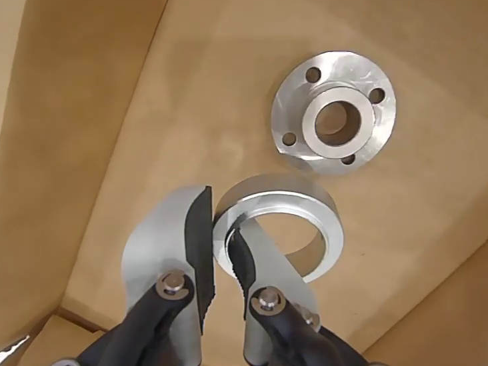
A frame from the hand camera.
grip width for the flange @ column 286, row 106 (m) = 0.055
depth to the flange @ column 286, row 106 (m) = 0.147
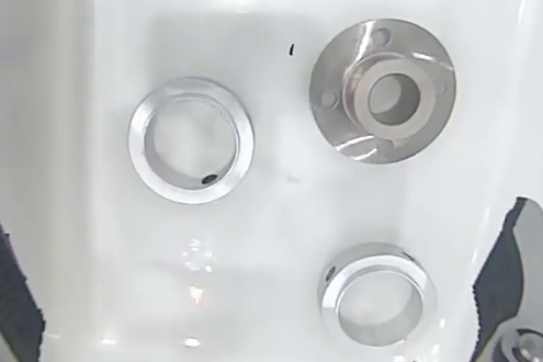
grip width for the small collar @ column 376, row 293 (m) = 0.048
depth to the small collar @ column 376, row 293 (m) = 0.230
